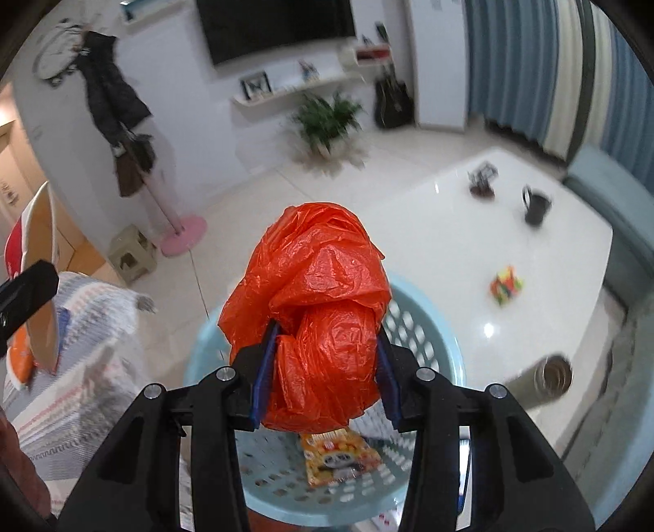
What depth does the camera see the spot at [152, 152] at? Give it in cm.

107.9 cm.

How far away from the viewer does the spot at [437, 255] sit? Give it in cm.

58.5 cm.

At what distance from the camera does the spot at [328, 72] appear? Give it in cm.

150.5 cm.

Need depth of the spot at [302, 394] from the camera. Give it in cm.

8.5 cm.

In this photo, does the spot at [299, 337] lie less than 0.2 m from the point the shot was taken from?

Yes.

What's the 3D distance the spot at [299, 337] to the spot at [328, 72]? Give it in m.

2.056 m.

